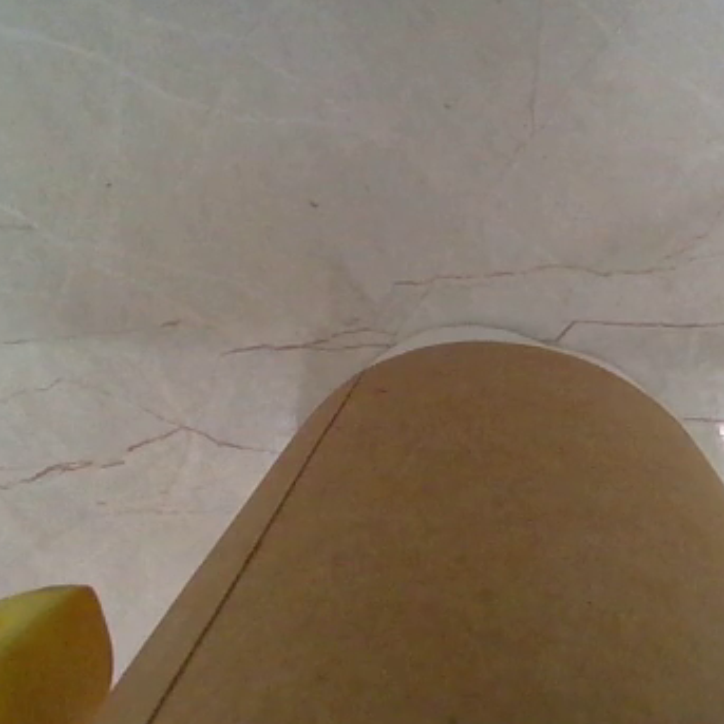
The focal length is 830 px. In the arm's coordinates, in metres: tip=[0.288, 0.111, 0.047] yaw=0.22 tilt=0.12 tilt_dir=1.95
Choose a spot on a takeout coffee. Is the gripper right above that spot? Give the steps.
Takeout coffee: pixel (494, 587)
Spot straight below the gripper: (479, 461)
Gap right in the image ≈ 0.002 m
Gap up in the image ≈ 0.021 m, after correcting for the viewing angle (in raw pixels, the point is below the landing spot)
Image right, in the arm's axes = (cos(yaw), sin(yaw)) = (cos(0.22), sin(0.22)) = (0.976, 0.218)
Image up, in the arm's axes = (-sin(yaw), cos(yaw)) = (-0.218, 0.976)
Move = gap right * image right + gap up * image up = 0.002 * (0.976, 0.218) + 0.021 * (-0.218, 0.976) = (-0.003, 0.021) m
Target = tip + move = (0.288, 0.111) + (-0.003, 0.021) = (0.285, 0.132) m
Length of the move = sqrt((-0.003)^2 + 0.021^2) = 0.021 m
Lined up (within 0.02 m)? 0.021 >= 0.02, so no
